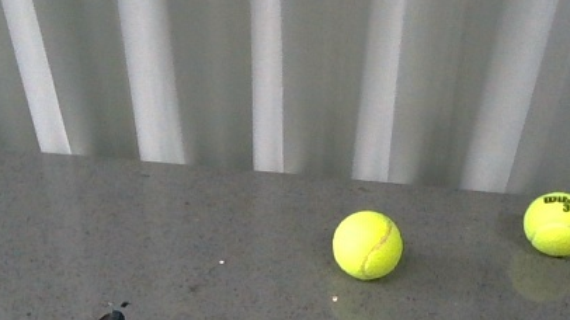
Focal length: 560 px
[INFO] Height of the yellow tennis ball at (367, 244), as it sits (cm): 6.0
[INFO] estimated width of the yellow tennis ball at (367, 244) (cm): 6.6
